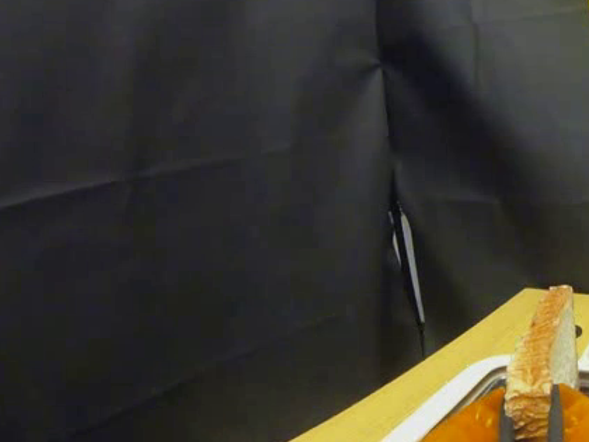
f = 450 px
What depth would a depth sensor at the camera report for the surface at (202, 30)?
72.3 cm

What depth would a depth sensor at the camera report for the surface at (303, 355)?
87.5 cm

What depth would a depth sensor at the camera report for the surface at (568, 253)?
67.9 cm

